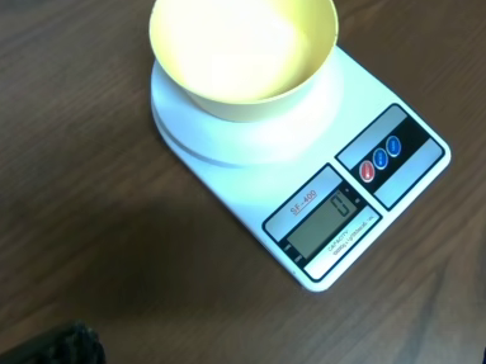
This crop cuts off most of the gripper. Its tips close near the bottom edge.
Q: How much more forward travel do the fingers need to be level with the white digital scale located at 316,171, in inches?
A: Approx. 8.0 inches.
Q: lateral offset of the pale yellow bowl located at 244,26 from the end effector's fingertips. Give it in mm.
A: 39 millimetres left.
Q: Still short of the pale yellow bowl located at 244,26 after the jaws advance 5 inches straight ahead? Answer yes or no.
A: Yes.
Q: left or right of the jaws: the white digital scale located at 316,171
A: Right.
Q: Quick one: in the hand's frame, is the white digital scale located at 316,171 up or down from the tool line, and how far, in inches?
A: 1.5 inches down.
